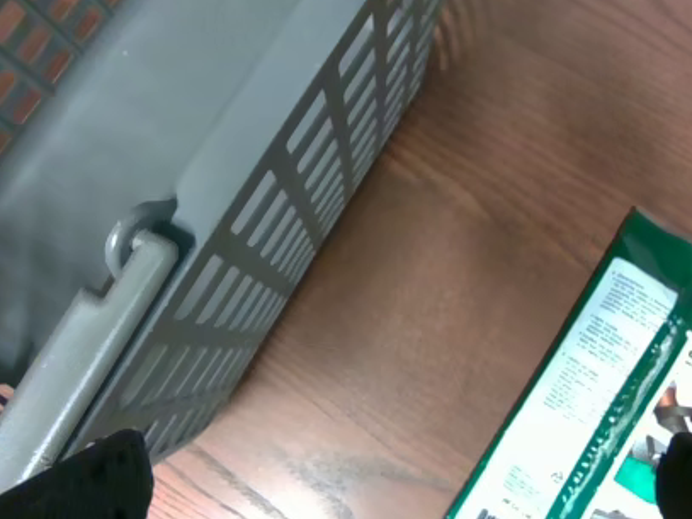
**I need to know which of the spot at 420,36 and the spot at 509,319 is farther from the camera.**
I'd go with the spot at 509,319.

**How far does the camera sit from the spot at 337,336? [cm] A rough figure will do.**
40 centimetres, roughly.

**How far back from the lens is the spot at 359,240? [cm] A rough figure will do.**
I'd estimate 41 centimetres.

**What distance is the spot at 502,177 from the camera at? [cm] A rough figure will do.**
The spot at 502,177 sits about 41 centimetres away.

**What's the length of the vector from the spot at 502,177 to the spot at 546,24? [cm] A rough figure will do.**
They're about 14 centimetres apart.

